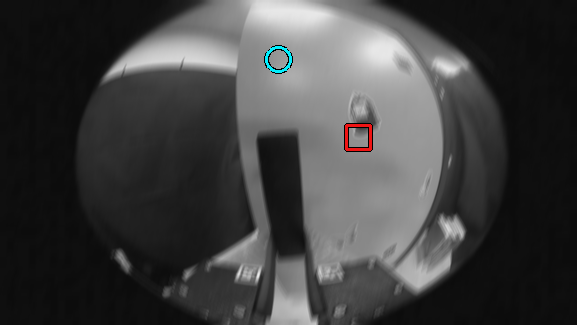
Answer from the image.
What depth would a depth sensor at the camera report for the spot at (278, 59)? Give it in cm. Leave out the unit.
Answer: 12.4
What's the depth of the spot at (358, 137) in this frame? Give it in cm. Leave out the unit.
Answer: 15.1
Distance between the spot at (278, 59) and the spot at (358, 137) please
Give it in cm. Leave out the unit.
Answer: 13.9
